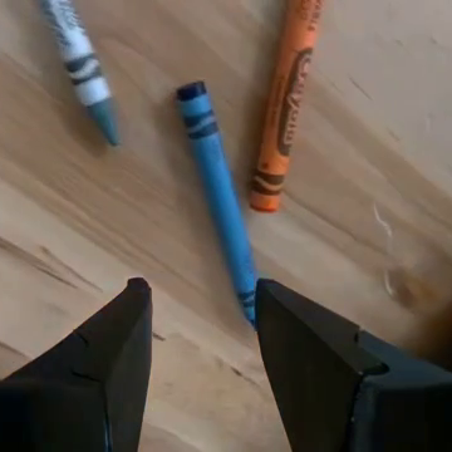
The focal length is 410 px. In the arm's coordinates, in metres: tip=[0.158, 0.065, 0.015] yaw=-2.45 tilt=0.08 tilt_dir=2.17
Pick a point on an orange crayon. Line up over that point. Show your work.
Orange crayon: at (286, 107)
Where the gripper would land: (204, 244)
Error right in the picture ≈ 0.020 m
Error up in the picture ≈ 0.046 m
Picture right, in the arm's axes = (cos(yaw), sin(yaw)) = (cos(-2.45), sin(-2.45)) = (-0.770, -0.638)
Picture up, in the arm's axes = (-sin(yaw), cos(yaw)) = (0.638, -0.770)
Move = error right * picture right + error up * picture up = 0.020 * (-0.770, -0.638) + 0.046 * (0.638, -0.770) = (0.014, -0.048) m
Target = tip + move = (0.158, 0.065) + (0.014, -0.048) = (0.172, 0.017) m
Distance to move = sqrt(0.014^2 + (-0.048)^2) = 0.050 m
Lined up before moving (within 0.02 m)? 0.050 >= 0.02, so no
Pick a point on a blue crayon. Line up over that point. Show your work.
Blue crayon: at (216, 195)
Where the gripper would land: (204, 244)
Error right in the picture ≈ 0.002 m
Error up in the picture ≈ 0.019 m
Picture right, in the arm's axes = (cos(yaw), sin(yaw)) = (cos(-2.45), sin(-2.45)) = (-0.770, -0.638)
Picture up, in the arm's axes = (-sin(yaw), cos(yaw)) = (0.638, -0.770)
Move = error right * picture right + error up * picture up = 0.002 * (-0.770, -0.638) + 0.019 * (0.638, -0.770) = (0.011, -0.016) m
Target = tip + move = (0.158, 0.065) + (0.011, -0.016) = (0.169, 0.049) m
Distance to move = sqrt(0.011^2 + (-0.016)^2) = 0.019 m
Lined up before moving (within 0.02 m)? 0.019 < 0.02, so yes
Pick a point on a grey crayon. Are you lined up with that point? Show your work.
Grey crayon: at (79, 62)
Where the gripper would land: (204, 244)
Error right in the picture ≈ -0.034 m
Error up in the picture ≈ 0.057 m
Picture right, in the arm's axes = (cos(yaw), sin(yaw)) = (cos(-2.45), sin(-2.45)) = (-0.770, -0.638)
Picture up, in the arm's axes = (-sin(yaw), cos(yaw)) = (0.638, -0.770)
Move = error right * picture right + error up * picture up = -0.034 * (-0.770, -0.638) + 0.057 * (0.638, -0.770) = (0.063, -0.022) m
Target = tip + move = (0.158, 0.065) + (0.063, -0.022) = (0.221, 0.043) m
Distance to move = sqrt(0.063^2 + (-0.022)^2) = 0.067 m
Lined up (within 0.02 m)? 0.067 >= 0.02, so no
